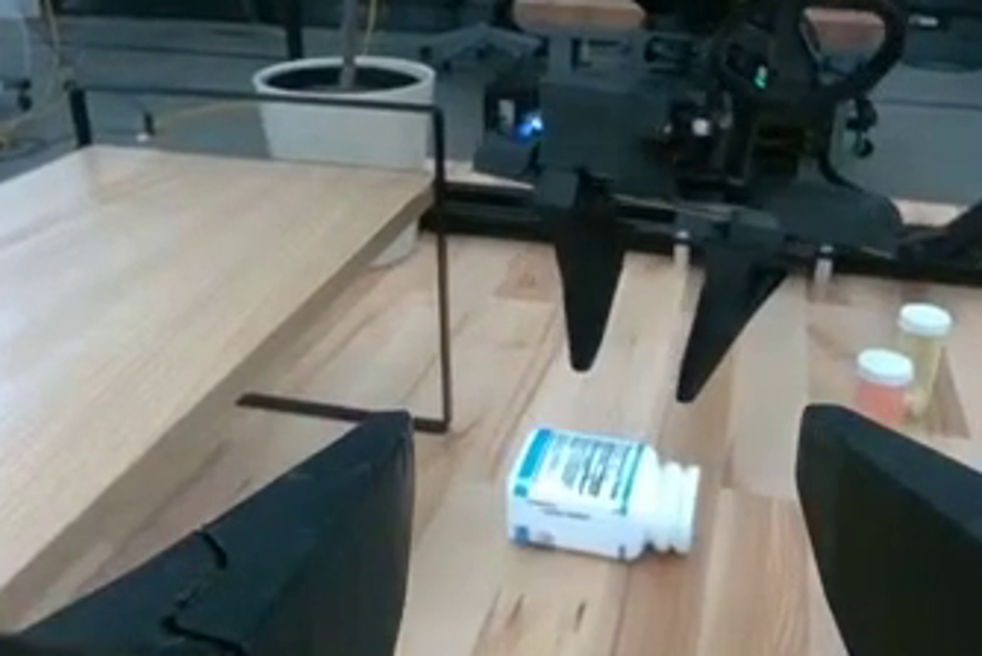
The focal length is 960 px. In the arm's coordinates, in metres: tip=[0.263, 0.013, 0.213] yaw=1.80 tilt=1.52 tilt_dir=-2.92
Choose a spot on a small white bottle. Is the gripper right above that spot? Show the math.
Small white bottle: at (604, 498)
Where the gripper would land: below the picture
Error right in the picture ≈ 0.034 m
Error up in the picture ≈ 0.259 m
Picture right, in the arm's axes = (cos(yaw), sin(yaw)) = (cos(1.80), sin(1.80)) = (-0.227, 0.974)
Picture up, in the arm's axes = (-sin(yaw), cos(yaw)) = (-0.974, -0.227)
Move = error right * picture right + error up * picture up = 0.034 * (-0.227, 0.974) + 0.259 * (-0.974, -0.227) = (-0.260, -0.026) m
Goal = tip + move = (0.263, 0.013) + (-0.260, -0.026) = (0.003, -0.013) m
Length of the move = sqrt((-0.260)^2 + (-0.026)^2) = 0.261 m
Lined up (within 0.02 m)? 0.261 >= 0.02, so no
